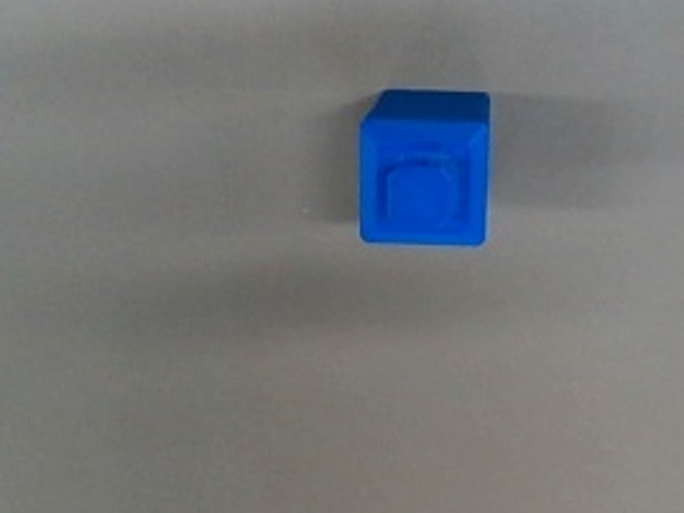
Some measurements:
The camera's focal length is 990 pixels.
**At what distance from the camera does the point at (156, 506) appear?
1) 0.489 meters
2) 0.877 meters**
1

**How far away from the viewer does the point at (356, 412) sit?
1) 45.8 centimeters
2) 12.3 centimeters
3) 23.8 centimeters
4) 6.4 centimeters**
1

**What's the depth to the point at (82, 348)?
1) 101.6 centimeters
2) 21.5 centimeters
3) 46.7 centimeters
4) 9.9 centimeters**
3

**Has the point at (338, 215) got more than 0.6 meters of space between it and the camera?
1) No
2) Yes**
1

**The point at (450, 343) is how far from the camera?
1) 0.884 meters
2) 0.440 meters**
2

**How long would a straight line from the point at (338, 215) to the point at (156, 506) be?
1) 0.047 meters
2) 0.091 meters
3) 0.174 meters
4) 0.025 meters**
3

